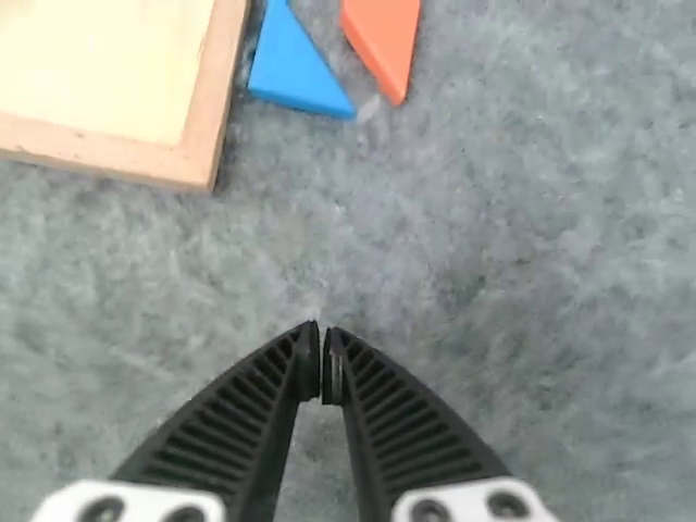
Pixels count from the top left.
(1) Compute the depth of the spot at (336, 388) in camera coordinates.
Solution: Roughly 11.6 cm
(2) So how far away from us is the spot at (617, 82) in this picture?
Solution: Roughly 18.5 cm
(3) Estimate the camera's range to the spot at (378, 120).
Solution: Roughly 16.2 cm
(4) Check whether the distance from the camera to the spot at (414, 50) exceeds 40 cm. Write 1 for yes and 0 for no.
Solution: 0
